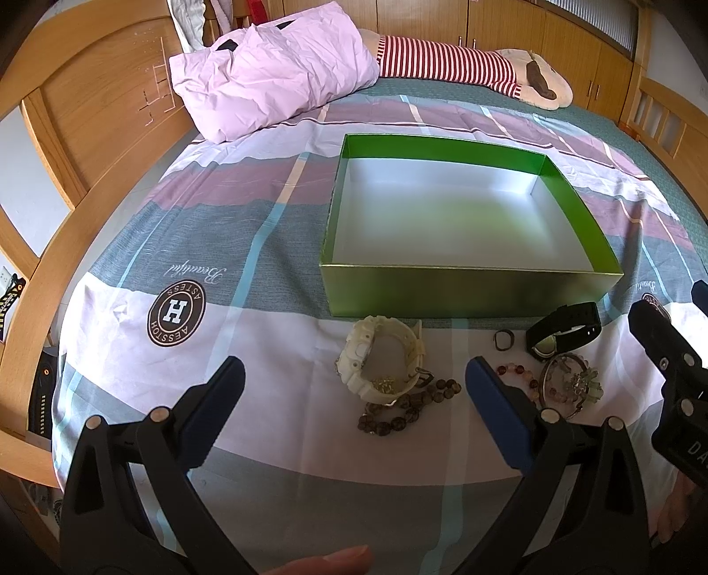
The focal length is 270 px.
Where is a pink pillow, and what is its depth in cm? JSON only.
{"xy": [278, 74], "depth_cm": 44.8}
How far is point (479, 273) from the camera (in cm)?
17.2
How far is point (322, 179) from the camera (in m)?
0.36
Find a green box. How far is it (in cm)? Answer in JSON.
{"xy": [438, 226], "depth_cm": 29.3}
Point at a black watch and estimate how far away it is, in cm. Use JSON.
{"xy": [569, 328], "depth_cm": 16.3}
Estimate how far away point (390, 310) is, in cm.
22.0
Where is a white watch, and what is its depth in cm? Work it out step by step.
Location: (359, 340)
Opposite edges: (374, 403), (385, 316)
Span in the image = sqrt((385 - 374)^2 + (403 - 316)^2) = 88 px
Actual span: about 6.4 cm
Depth = focal length * actual span / span in the image = 270 * 6.4 / 88 = 19.6 cm
